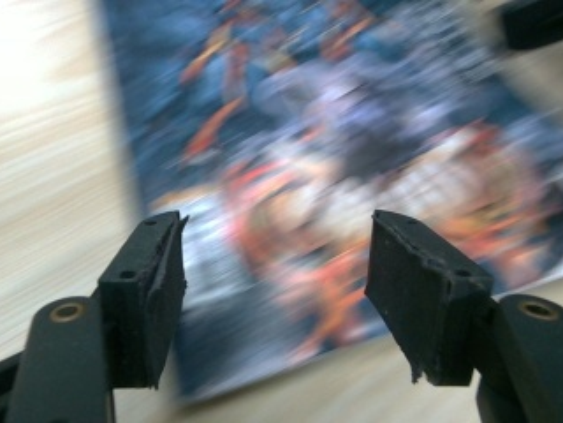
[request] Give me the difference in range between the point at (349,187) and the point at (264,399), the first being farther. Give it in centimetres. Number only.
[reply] 4.4
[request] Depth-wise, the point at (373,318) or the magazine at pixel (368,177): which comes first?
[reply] point at (373,318)
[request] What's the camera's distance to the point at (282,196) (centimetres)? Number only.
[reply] 15.3
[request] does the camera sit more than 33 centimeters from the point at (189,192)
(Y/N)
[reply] N
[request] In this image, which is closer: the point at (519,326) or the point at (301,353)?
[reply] point at (519,326)
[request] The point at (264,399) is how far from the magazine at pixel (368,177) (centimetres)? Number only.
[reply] 9.6
